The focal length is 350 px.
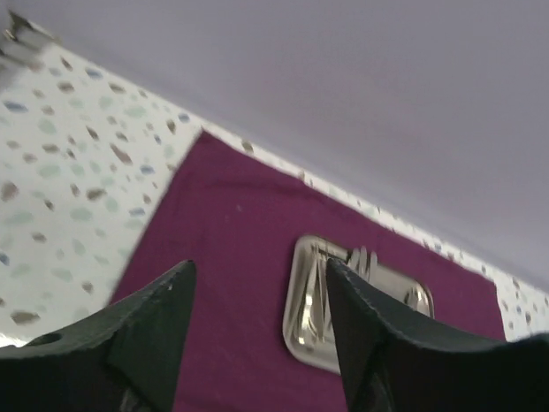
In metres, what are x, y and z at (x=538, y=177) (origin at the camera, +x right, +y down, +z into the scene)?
(0.374, -0.041, 0.476)

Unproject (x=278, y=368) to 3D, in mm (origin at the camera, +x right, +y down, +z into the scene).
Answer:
(5, 176, 371)

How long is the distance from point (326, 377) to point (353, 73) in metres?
0.35

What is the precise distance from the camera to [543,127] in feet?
1.34

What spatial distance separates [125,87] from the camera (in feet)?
1.48

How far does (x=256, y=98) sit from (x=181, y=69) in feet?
0.34

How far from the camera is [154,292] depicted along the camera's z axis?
0.346ft

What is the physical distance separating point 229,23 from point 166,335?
1.206 feet

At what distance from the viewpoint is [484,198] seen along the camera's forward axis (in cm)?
53.3

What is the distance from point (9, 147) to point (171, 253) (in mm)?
194

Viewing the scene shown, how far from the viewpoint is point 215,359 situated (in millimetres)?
345

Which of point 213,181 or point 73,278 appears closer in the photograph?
point 73,278

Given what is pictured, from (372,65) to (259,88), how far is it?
0.469 feet

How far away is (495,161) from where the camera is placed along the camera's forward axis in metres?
0.47

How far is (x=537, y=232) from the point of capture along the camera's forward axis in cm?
57.7

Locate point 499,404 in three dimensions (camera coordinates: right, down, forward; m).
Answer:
(0.027, 0.024, 0.041)

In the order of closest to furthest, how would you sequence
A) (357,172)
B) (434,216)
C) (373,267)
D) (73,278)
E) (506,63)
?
(73,278) < (506,63) < (373,267) < (357,172) < (434,216)

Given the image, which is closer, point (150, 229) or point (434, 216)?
point (150, 229)

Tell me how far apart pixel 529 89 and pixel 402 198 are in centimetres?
23.9

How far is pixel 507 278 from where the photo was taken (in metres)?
0.67

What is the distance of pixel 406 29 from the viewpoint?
1.145 feet

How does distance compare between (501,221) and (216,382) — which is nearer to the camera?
(216,382)

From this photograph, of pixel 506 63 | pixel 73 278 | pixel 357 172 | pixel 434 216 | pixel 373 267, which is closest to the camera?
pixel 73 278
